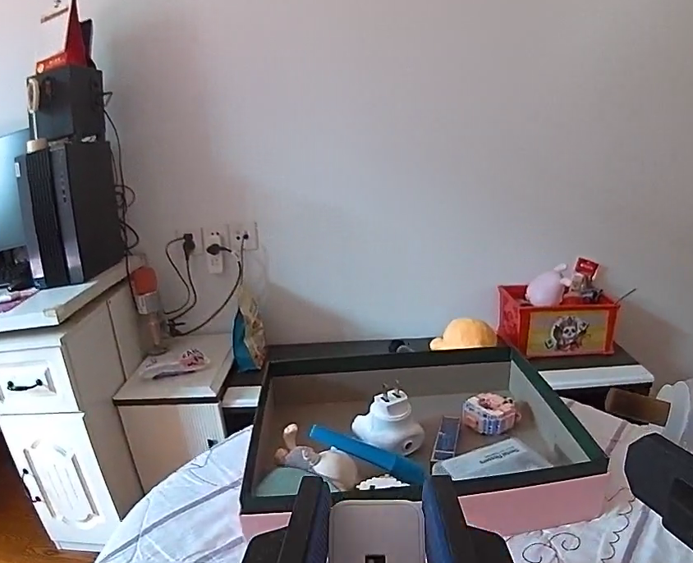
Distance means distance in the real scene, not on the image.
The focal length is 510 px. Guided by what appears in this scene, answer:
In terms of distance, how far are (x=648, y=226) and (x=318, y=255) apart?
1107mm

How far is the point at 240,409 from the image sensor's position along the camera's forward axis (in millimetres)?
1232

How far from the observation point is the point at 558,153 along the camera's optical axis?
144.8 cm

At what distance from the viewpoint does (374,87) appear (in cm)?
140.7

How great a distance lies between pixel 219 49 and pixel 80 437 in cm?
113.5

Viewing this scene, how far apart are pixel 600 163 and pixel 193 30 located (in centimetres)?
132.1

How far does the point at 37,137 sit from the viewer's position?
1.128 m

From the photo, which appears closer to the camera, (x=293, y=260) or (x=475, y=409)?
(x=475, y=409)

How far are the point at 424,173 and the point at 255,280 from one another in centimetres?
59.6

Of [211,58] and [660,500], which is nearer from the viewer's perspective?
[660,500]

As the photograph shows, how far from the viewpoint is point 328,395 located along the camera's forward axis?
55.0cm

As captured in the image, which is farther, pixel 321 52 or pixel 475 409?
pixel 321 52

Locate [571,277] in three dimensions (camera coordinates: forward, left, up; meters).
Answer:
(1.456, -0.692, 0.028)

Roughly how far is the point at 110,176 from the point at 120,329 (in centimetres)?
45.0

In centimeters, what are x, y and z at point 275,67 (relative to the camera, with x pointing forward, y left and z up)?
(138.8, 21.0, 63.4)

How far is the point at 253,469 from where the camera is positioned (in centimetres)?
36.4

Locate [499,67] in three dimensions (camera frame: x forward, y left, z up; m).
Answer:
(1.393, -0.448, 0.663)

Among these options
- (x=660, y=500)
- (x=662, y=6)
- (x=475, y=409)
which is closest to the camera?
(x=660, y=500)

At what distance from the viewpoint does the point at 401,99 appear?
4.643 feet

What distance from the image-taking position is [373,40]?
1.375 metres

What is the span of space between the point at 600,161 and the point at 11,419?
1.861 meters

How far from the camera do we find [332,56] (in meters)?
1.385

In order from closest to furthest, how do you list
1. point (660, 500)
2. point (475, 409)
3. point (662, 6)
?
point (660, 500)
point (475, 409)
point (662, 6)
